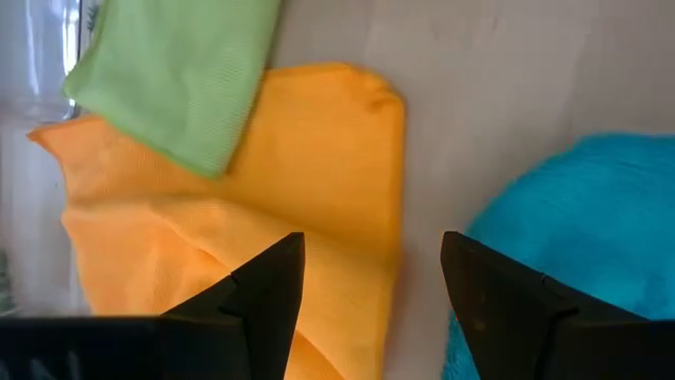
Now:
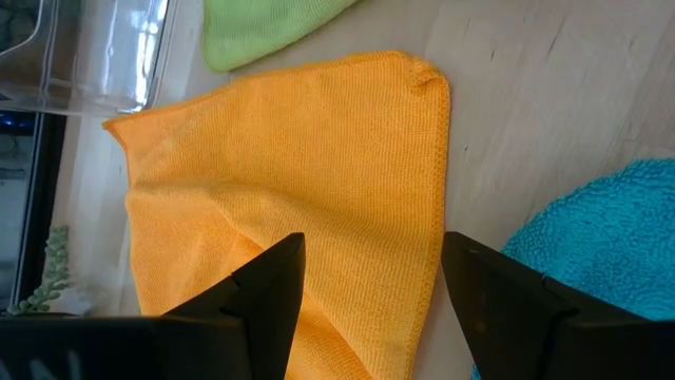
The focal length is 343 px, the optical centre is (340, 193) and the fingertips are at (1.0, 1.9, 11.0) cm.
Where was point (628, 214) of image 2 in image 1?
[580, 191]
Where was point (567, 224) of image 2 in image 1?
[524, 205]
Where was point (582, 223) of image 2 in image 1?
[538, 202]
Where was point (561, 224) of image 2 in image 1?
[518, 205]
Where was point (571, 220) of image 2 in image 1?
[527, 200]
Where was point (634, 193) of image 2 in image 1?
[584, 169]
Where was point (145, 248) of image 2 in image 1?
[94, 267]
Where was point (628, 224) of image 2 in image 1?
[581, 200]
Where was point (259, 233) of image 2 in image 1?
[215, 245]
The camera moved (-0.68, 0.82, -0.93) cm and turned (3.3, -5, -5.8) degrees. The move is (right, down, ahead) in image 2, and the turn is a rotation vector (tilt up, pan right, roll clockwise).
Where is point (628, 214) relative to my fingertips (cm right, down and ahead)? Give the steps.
In image 1: (580, 191)
Lens distortion: small
Without the rotation = (580, 191) rotated by (-3.3, 5, 5.8) degrees = (626, 239)
Disparity in y = 239 - 214 = 25 px
Pixels from centre = 239 - 193 = 46 px
Depth = (focal length * move down - pixels from centre * move ahead) / disparity = (343 * 0.82 - 46 * (-0.93)) / 25 = (281.26 - (-42.78)) / 25 = 324.04 / 25 = 13.0 cm
Right of the camera ≈ 11.1 cm
Down from the camera ≈ 0.8 cm
From the fingertips = (right, down, depth) - fingertips = (11.1, 0.8, 13.0) - (1.0, 1.9, 11.0) = (10.1, -1.1, 2.0) cm
Would closing now pinch that exact spot? no
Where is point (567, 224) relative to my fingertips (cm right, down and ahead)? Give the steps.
In image 1: (524, 205)
Lens distortion: small
Without the rotation = (524, 205) rotated by (-3.3, 5, 5.8) degrees = (562, 247)
Disparity in y = 247 - 224 = 23 px
Pixels from centre = 247 - 193 = 54 px
Depth = (focal length * move down - pixels from centre * move ahead) / disparity = (343 * 0.82 - 54 * (-0.93)) / 23 = (281.26 - (-50.22)) / 23 = 331.48 / 23 = 14.4 cm
Right of the camera ≈ 9.7 cm
Down from the camera ≈ 1.3 cm
From the fingertips = (right, down, depth) - fingertips = (9.7, 1.3, 14.4) - (1.0, 1.9, 11.0) = (8.7, -0.6, 3.4) cm
Would closing now pinch that exact spot? no
